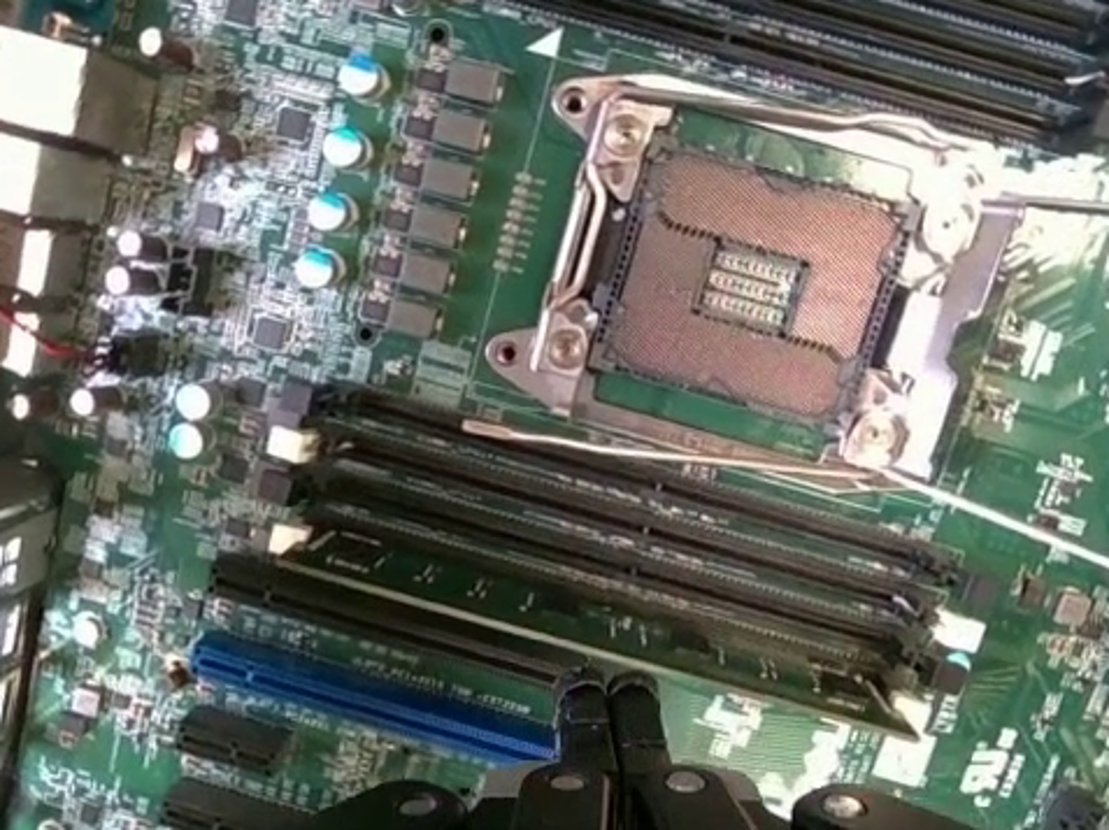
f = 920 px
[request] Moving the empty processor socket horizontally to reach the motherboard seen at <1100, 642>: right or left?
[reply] right
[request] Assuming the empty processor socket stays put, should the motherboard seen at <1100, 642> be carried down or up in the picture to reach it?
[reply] up
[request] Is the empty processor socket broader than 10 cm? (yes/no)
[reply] no
